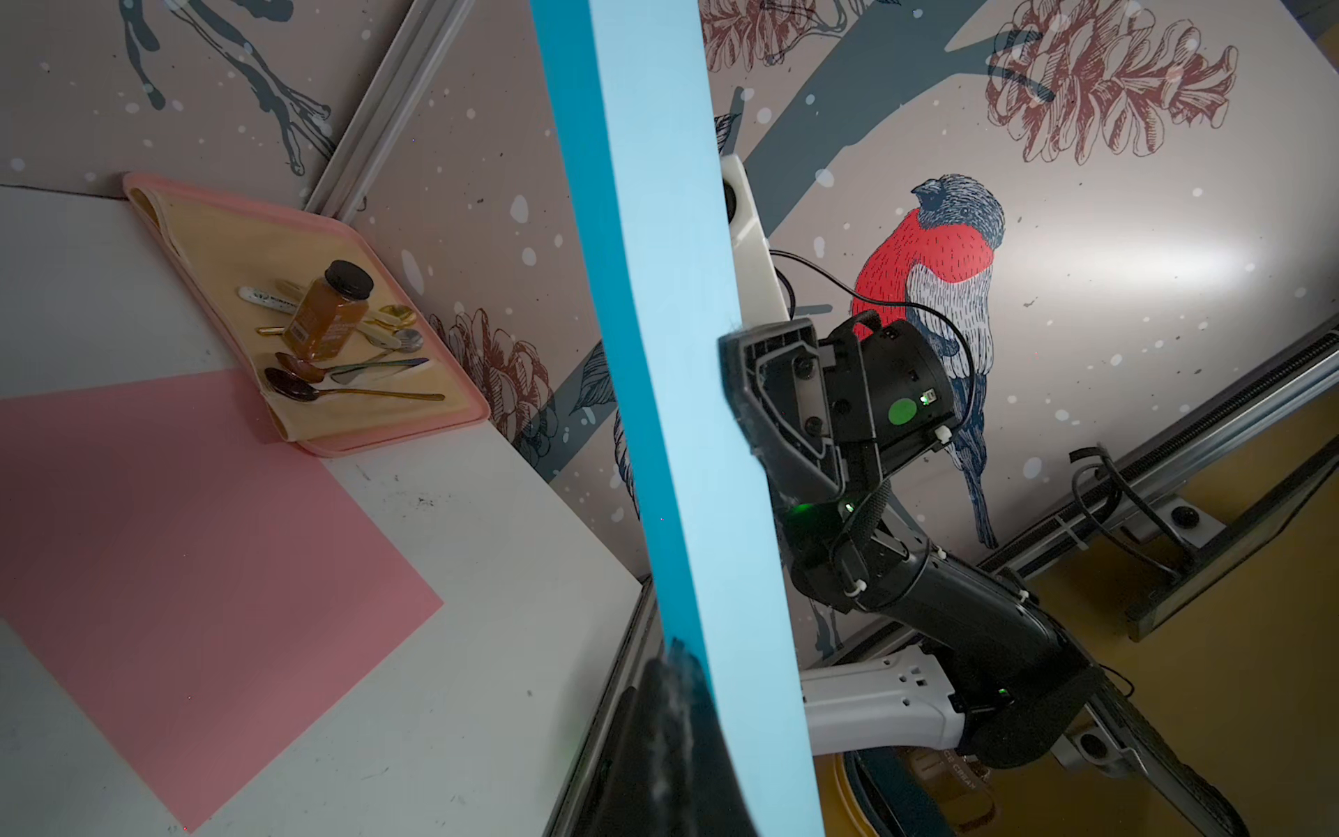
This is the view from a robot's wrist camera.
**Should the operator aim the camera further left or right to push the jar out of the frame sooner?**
right

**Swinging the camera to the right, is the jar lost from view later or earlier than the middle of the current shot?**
earlier

